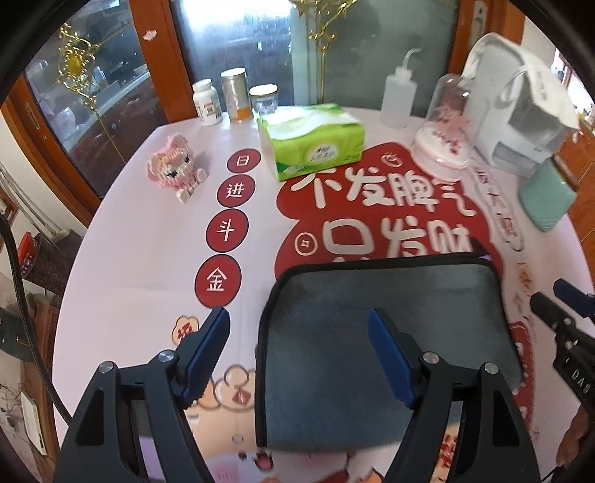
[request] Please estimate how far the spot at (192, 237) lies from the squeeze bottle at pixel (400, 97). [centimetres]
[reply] 43 centimetres
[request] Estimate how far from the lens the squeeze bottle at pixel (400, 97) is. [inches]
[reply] 13 inches
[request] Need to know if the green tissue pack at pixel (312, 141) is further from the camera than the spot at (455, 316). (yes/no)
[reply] Yes
